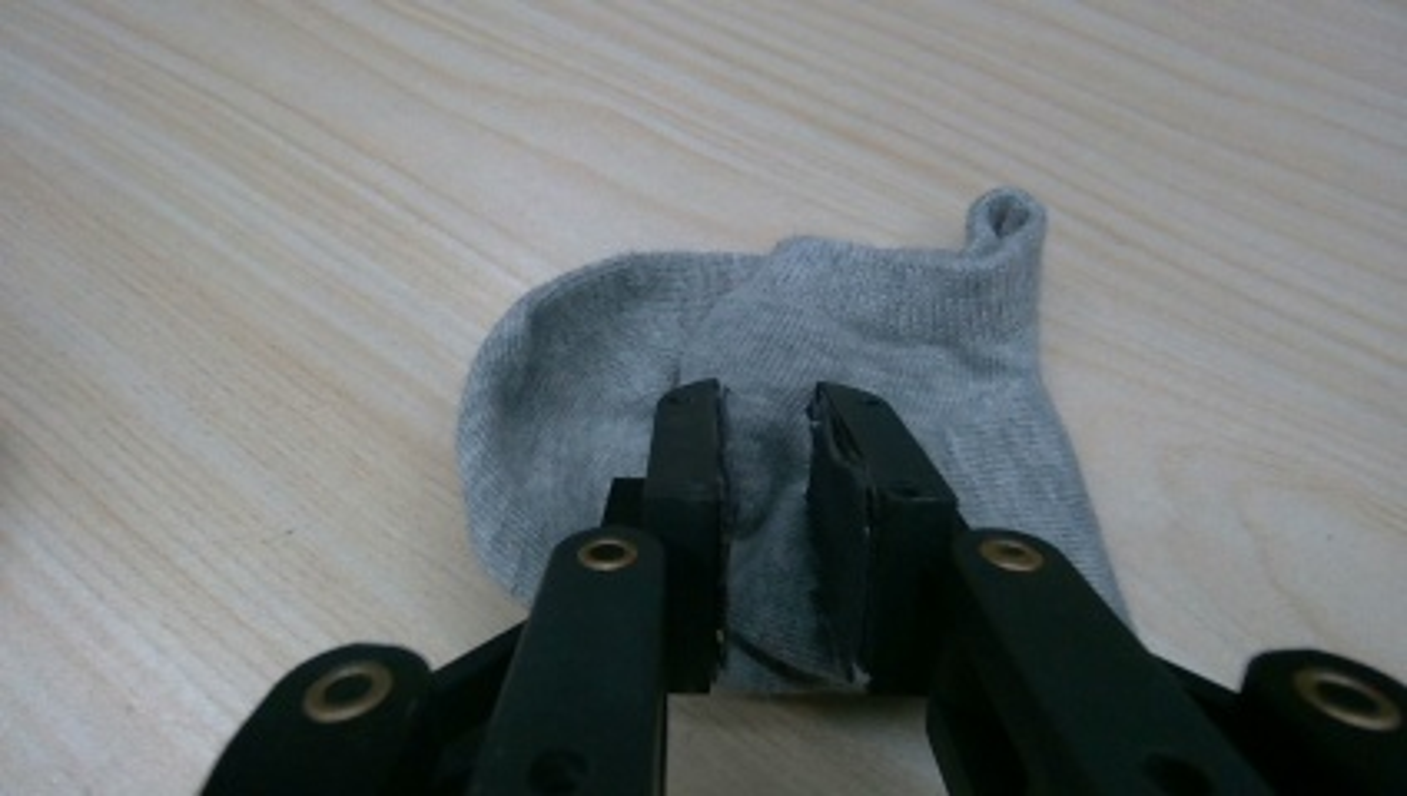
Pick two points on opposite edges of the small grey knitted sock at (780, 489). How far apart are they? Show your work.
Real size ≈ 6.1 cm
Endpoints: (734, 255), (819, 685)
Apparent size = √((819 - 734)² + (685 - 255)²) = 438 px
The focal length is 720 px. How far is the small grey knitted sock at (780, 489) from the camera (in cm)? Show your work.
Depth = focal length × real size / apparent size = 720 × 6.1 / 438 = 10.0 cm
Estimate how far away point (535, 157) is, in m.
0.155
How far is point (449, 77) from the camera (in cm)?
16.6
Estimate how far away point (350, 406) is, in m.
0.128
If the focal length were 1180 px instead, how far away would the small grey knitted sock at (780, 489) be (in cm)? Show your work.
Depth = focal length × real size / apparent size = 1180 × 6.1 / 438 = 16.4 cm
